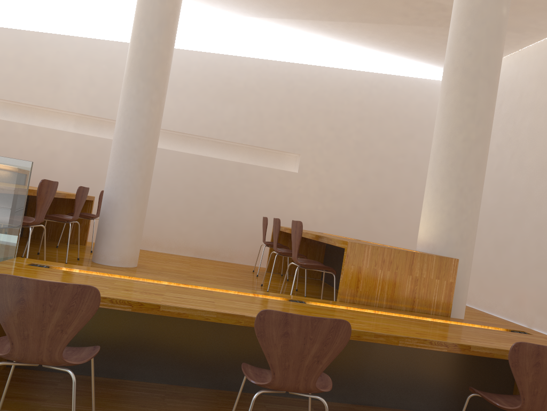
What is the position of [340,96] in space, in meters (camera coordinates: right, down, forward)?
(0.96, -1.56, 6.76)

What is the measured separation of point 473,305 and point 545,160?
1.95 metres

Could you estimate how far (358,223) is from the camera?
22.3 feet

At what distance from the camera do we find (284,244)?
6099 mm

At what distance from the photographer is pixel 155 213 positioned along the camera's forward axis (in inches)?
251

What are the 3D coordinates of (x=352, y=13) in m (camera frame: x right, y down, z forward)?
(0.93, -2.25, 5.55)

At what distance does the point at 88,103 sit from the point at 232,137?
1937 mm

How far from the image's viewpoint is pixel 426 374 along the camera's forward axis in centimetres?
299

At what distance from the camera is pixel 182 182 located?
642 centimetres

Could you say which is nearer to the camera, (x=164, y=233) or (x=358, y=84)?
(x=164, y=233)

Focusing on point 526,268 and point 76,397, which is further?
point 526,268

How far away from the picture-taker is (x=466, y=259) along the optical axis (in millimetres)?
3572

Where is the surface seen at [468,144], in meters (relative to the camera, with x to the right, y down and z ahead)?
(1.47, -0.46, 3.57)

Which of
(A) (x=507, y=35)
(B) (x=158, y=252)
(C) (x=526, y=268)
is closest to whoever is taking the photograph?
(C) (x=526, y=268)

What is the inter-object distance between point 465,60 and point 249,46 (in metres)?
3.74

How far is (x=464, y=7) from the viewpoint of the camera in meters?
3.69

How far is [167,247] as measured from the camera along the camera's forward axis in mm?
6384

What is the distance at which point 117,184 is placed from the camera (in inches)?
176

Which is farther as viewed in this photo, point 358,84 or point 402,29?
point 358,84

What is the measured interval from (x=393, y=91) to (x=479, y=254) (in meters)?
2.61

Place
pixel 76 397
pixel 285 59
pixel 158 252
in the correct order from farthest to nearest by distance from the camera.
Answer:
1. pixel 285 59
2. pixel 158 252
3. pixel 76 397

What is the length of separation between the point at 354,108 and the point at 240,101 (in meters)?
1.65

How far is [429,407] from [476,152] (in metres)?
1.85
